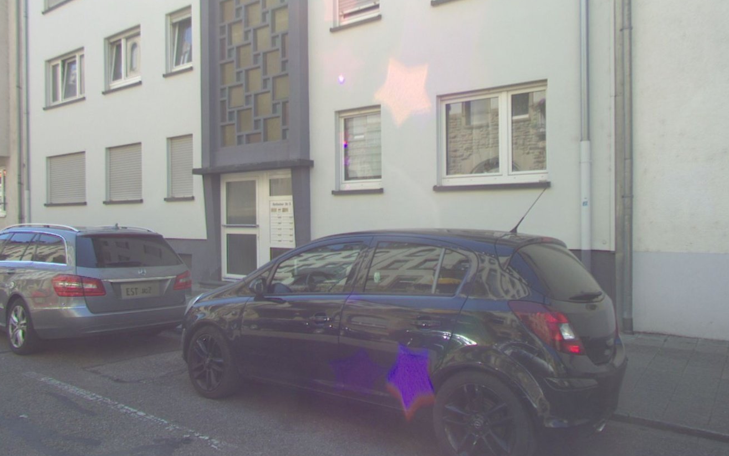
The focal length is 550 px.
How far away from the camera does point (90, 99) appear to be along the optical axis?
47.4 ft

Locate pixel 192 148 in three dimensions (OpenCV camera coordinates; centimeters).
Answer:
(-384, -171, 1212)

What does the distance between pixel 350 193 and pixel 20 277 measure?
5002 mm

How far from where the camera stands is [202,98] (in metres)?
11.3

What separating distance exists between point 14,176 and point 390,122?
47.7 feet

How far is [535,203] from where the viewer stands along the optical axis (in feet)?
24.9

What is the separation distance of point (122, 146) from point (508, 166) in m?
9.94

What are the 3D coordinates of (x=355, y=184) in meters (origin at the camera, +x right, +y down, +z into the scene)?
(-0.16, -0.73, 9.53)

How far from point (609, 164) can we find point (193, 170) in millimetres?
8352

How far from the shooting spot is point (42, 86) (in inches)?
632

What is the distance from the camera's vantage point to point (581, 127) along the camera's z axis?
7231 mm

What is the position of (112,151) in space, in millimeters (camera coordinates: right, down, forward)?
(-6544, -1931, 14043)

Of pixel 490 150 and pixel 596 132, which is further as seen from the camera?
pixel 490 150

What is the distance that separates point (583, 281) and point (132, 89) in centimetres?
1256

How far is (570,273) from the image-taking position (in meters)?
3.43

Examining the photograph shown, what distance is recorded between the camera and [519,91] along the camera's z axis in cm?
786

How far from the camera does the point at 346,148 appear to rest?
32.0ft

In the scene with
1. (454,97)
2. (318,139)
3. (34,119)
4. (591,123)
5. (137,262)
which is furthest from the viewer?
(34,119)

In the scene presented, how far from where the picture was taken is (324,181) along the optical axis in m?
9.78

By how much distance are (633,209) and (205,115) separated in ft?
26.8

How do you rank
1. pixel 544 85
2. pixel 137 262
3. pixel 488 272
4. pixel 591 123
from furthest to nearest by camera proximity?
pixel 544 85 → pixel 591 123 → pixel 137 262 → pixel 488 272

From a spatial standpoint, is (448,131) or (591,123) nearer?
(591,123)

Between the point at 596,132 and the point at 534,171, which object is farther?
the point at 534,171
